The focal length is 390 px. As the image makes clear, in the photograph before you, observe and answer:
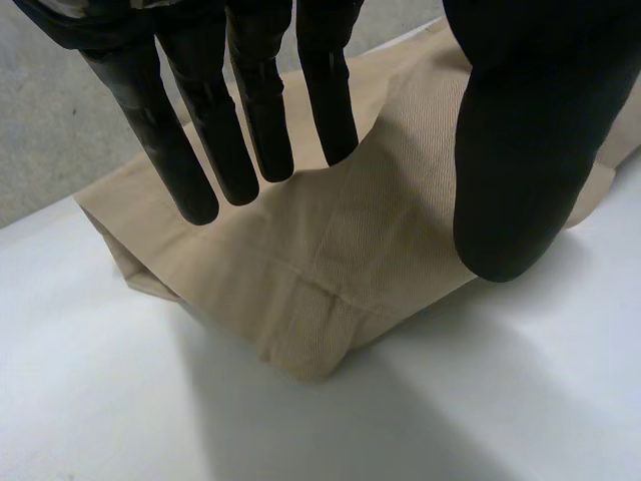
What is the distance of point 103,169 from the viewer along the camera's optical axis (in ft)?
1.997

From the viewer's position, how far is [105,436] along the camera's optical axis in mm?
272

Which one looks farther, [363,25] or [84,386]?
[363,25]

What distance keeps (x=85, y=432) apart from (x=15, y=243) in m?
0.355

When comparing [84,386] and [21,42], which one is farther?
[21,42]

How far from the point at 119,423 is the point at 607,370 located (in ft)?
1.050

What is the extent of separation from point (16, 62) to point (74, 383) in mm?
461

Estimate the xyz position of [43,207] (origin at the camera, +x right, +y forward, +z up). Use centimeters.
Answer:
(-41.6, 58.4, 5.4)

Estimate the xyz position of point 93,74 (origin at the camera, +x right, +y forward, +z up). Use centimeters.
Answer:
(-33.0, 56.5, 24.6)

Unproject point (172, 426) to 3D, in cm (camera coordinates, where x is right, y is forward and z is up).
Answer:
(-10.1, 26.7, -12.5)

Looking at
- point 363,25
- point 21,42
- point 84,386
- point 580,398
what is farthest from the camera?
point 363,25

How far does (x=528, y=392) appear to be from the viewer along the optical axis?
8.95 inches

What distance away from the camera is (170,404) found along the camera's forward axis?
0.279 meters

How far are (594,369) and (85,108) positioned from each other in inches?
26.44

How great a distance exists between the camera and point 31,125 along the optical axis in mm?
549

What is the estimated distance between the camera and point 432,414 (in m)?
0.229

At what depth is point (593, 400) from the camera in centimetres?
21.8

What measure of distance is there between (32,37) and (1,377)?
0.447m

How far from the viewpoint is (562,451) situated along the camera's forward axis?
0.660 ft

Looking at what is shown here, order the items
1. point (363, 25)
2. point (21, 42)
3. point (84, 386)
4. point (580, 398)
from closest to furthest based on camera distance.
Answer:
point (580, 398) < point (84, 386) < point (21, 42) < point (363, 25)

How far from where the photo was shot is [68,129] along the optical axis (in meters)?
0.571

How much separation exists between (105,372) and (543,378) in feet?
1.045
